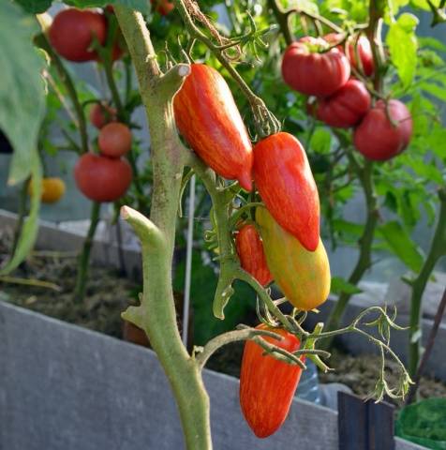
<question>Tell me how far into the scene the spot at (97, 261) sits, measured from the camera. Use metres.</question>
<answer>2.027 m</answer>
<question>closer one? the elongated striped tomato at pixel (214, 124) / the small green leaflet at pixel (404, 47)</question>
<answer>The elongated striped tomato</answer>
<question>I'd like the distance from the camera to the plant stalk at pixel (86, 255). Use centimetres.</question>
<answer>175.6 cm</answer>
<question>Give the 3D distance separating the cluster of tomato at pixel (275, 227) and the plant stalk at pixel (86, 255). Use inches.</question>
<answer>36.1 in</answer>
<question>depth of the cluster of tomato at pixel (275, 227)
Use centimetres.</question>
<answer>87.0 cm</answer>
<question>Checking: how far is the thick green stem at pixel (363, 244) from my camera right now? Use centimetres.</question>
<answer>154.3 cm</answer>
